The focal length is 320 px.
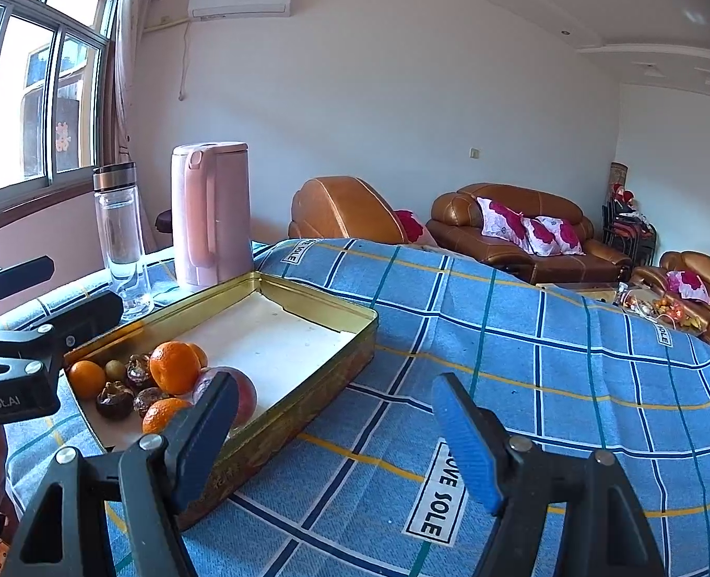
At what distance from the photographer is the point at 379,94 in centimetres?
226.8

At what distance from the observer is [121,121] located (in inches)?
60.55

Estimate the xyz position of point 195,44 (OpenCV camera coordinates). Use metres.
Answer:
(-1.197, -1.917, 1.719)

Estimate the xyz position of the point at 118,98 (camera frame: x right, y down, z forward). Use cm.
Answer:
(-156.9, -130.9, 143.5)

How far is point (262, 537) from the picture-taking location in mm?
152

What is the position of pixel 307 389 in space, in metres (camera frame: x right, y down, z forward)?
(-0.036, 0.077, 0.236)

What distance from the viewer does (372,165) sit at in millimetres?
2509

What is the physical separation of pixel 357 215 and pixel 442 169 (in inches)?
66.05

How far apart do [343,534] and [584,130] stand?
436.0 cm

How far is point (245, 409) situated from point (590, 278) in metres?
2.976

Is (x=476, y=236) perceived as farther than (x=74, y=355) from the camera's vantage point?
Yes

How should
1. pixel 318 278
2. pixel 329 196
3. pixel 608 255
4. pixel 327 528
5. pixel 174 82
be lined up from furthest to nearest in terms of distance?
pixel 608 255 > pixel 174 82 > pixel 329 196 > pixel 318 278 > pixel 327 528

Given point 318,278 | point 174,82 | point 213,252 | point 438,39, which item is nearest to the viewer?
point 213,252

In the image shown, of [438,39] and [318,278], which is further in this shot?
[438,39]

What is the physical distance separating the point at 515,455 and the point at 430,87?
2933mm

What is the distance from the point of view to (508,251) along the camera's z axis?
2.062 m

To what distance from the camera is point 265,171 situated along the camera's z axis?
233.3 centimetres

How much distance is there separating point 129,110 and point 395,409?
2.478m

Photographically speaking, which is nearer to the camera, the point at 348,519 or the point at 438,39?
the point at 348,519

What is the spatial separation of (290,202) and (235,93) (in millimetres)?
1016

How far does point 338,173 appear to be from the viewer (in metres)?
2.474

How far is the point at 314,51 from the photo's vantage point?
2001mm

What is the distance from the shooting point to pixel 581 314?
36.7 cm
